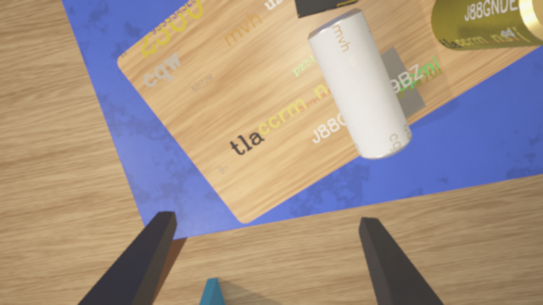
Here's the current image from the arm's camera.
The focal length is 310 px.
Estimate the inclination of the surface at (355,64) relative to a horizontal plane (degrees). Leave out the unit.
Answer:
3
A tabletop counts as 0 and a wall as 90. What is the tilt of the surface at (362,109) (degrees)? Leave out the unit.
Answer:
24
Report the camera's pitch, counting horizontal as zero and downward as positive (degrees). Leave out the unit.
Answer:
74
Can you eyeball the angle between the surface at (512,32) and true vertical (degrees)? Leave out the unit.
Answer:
0
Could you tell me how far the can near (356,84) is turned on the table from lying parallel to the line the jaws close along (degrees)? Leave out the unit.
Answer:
61
